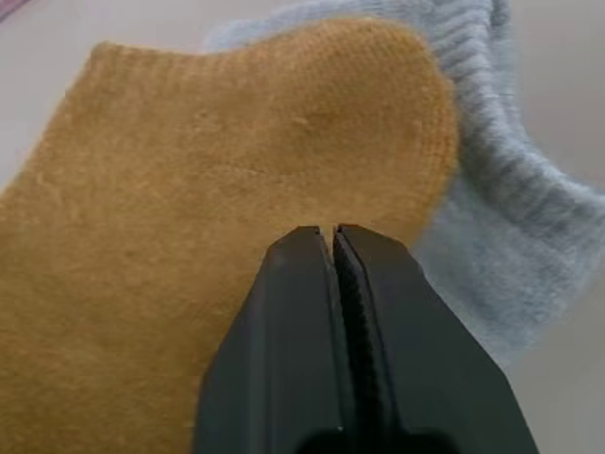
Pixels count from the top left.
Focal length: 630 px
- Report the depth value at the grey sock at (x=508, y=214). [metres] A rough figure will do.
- Depth: 0.11 m.
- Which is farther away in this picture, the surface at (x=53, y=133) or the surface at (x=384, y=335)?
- The surface at (x=53, y=133).
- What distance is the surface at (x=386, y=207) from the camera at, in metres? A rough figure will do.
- About 0.11 m from the camera.
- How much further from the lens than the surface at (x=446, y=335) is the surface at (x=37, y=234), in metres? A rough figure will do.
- It's 0.05 m farther away.
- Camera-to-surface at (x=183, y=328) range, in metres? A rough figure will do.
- Depth: 0.11 m.
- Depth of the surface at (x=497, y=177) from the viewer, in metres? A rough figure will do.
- The surface at (x=497, y=177) sits about 0.11 m away.
